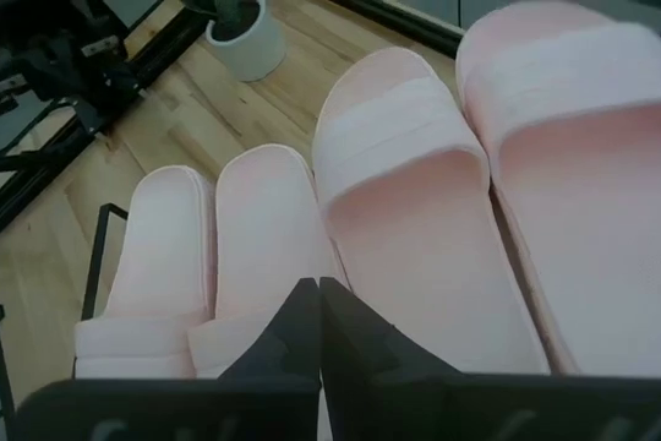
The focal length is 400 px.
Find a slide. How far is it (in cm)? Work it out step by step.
Position in the image: (398, 152)
Edges: (338, 248), (490, 203)
Size in pixels = sqrt((490 - 338)^2 + (248 - 203)^2) = 159 px
True size: about 8.7 cm
Distance = focal length * true size / size in pixels = 400 * 8.7 / 159 = 21.9 cm
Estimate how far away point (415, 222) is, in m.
0.22
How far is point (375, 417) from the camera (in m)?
0.06
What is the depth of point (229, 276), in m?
0.25
